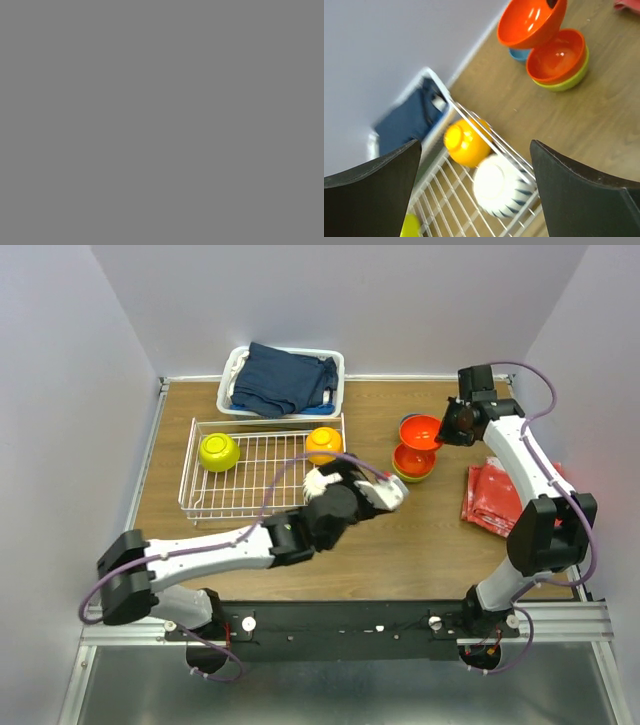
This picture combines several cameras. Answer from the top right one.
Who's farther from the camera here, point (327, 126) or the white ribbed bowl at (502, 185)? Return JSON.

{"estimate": "point (327, 126)"}

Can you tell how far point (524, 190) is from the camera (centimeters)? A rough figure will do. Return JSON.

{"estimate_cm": 30}

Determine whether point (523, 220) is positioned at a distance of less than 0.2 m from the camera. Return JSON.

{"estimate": false}

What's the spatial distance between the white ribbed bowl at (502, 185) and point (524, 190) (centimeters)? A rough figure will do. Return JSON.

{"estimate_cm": 3}

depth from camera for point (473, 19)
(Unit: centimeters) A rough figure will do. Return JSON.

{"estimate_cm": 64}

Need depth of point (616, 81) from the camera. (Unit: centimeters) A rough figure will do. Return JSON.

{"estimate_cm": 34}

